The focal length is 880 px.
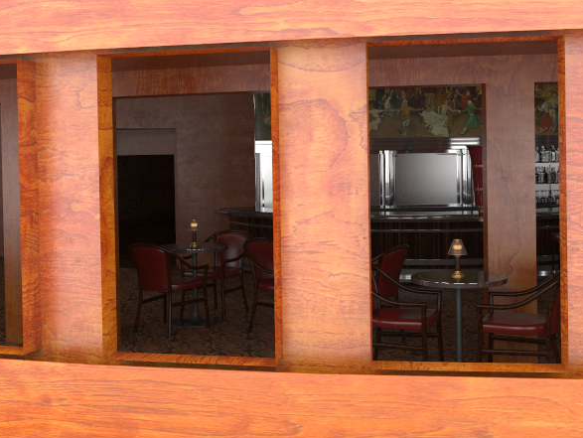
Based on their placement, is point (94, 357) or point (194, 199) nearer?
point (94, 357)

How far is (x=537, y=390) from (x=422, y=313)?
6.79 feet

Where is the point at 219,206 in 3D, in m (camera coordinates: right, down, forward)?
(-1.25, -0.23, 15.42)

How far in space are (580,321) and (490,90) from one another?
2738mm

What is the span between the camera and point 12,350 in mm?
4403

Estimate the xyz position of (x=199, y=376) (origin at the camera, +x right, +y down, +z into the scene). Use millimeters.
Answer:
(-419, 713, 4021)

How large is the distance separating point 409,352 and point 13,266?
3400 millimetres

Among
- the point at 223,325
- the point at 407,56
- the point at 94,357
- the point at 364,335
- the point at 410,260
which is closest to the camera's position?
the point at 364,335

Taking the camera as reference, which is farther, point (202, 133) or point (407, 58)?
point (202, 133)

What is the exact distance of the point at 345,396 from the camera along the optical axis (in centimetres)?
390

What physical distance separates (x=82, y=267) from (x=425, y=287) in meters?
9.06

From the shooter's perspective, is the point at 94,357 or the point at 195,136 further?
the point at 195,136

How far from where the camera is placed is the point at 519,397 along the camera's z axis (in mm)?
3799

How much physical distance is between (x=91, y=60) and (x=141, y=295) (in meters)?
3.92

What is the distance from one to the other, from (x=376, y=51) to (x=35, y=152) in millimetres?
2532

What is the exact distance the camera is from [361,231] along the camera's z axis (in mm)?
4049

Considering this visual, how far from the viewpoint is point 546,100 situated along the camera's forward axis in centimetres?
1596

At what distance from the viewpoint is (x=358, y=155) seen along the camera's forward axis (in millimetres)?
4025

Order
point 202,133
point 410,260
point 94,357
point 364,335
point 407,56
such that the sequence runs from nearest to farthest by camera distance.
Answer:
point 364,335 < point 94,357 < point 407,56 < point 410,260 < point 202,133

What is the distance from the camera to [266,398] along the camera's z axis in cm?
396

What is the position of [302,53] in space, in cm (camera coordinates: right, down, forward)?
(5, -77, 403)

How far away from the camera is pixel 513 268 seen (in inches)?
252

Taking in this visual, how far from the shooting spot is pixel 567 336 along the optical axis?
12.6ft
